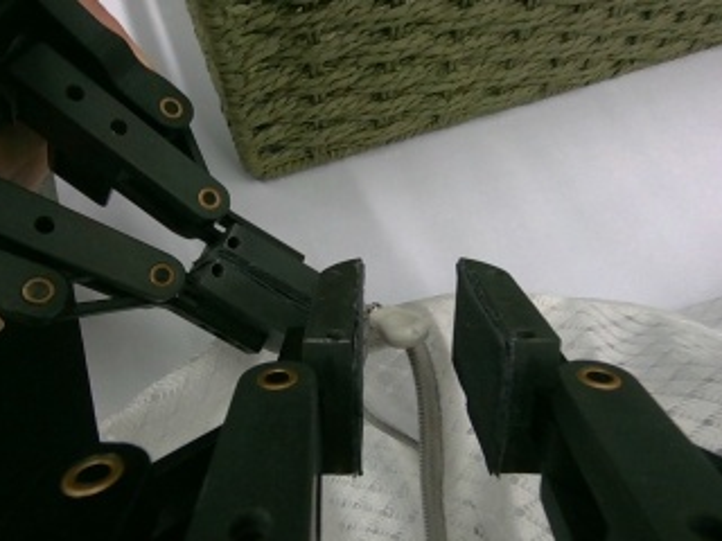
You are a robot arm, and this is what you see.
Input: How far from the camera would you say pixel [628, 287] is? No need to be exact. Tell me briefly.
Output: Along the camera's viewing axis, pixel [628, 287] is 19 centimetres out.
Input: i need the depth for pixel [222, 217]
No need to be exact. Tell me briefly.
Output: Along the camera's viewing axis, pixel [222, 217] is 12 centimetres out.
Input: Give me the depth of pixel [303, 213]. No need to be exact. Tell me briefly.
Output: The camera sees pixel [303, 213] at a depth of 21 centimetres.
